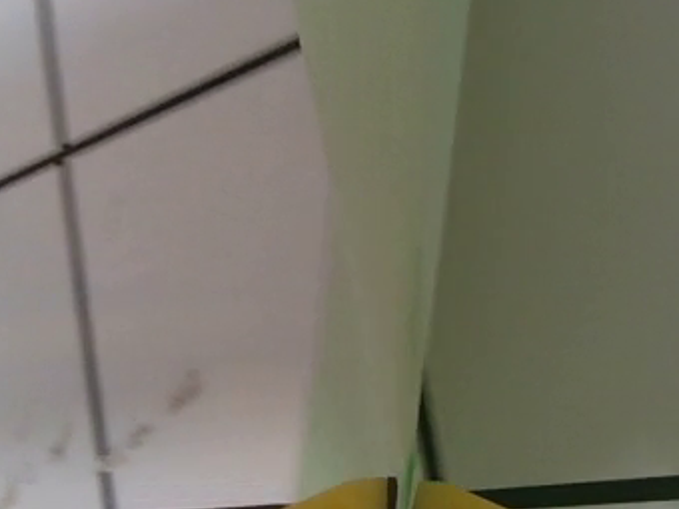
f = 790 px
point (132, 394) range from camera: 8.1 in
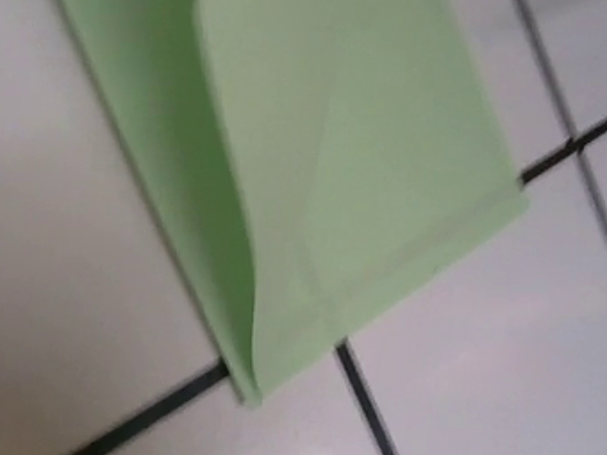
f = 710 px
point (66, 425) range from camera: 4.4 in
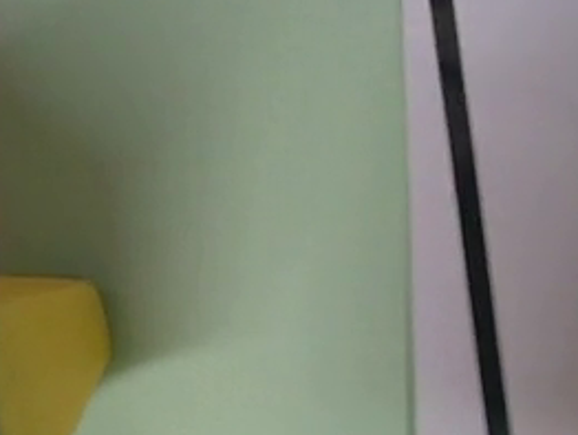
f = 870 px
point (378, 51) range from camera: 5.1 in
